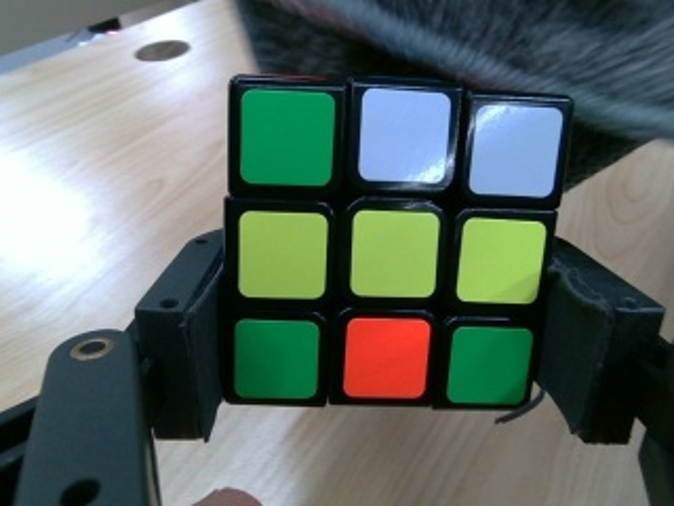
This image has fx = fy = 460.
The colour-tiled puzzle cube @ [397, 173] measures 58 mm across.
